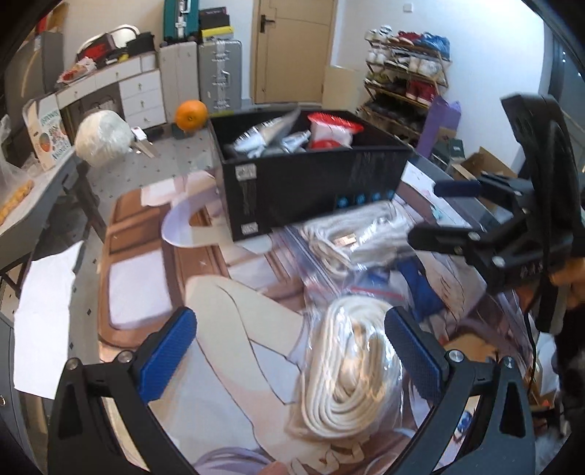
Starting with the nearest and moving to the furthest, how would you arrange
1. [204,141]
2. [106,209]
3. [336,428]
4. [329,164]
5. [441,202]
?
[336,428] → [329,164] → [441,202] → [106,209] → [204,141]

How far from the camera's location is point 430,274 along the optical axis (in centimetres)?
17.5

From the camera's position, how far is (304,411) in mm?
102

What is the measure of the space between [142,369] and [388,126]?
2008mm

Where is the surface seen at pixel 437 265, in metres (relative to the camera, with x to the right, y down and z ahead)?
(0.141, 0.021, 0.184)

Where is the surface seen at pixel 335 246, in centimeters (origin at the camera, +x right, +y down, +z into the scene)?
(3.2, 0.3, 16.2)

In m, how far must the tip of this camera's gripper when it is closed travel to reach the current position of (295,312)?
0.021

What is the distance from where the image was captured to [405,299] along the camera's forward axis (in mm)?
158

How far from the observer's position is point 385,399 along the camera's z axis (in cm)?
9.2

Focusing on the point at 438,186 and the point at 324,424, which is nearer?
the point at 324,424

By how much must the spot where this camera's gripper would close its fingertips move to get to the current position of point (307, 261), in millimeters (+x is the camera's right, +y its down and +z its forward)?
(13, -21, 39)

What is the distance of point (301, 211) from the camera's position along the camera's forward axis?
0.188 metres

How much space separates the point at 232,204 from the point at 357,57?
2532 millimetres

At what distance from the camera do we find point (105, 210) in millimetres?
836

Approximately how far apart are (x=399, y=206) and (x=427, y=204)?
0.053 meters

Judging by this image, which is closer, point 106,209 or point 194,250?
point 194,250

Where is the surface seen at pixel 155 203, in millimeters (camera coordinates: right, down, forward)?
(-151, -44, 214)

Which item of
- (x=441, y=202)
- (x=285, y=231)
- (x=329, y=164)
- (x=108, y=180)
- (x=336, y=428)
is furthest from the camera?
(x=108, y=180)

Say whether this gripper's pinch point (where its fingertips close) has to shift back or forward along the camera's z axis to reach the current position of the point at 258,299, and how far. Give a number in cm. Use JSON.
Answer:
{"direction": "forward", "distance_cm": 2.1}

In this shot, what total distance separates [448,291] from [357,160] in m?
0.142

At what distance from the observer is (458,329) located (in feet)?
0.453

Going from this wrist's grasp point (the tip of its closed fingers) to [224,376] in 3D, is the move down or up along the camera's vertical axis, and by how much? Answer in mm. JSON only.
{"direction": "down", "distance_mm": 45}

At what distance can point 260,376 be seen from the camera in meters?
0.116

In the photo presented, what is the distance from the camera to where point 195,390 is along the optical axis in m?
0.104

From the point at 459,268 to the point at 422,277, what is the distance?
2.29 inches

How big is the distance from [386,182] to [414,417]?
0.670 feet
